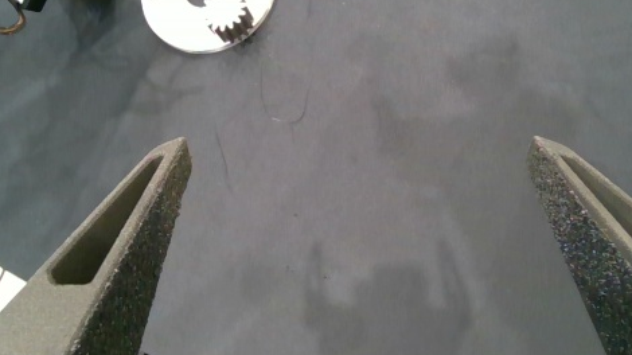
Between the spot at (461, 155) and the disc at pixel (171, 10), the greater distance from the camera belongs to the disc at pixel (171, 10).
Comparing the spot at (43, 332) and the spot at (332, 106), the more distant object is the spot at (332, 106).
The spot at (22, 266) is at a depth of 41.3 centimetres.
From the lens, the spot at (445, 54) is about 37.9 centimetres away.
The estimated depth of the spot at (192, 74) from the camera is 41.5 centimetres.
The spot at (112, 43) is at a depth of 43.6 centimetres.
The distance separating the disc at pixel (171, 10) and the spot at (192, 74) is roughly 6.8 centimetres.
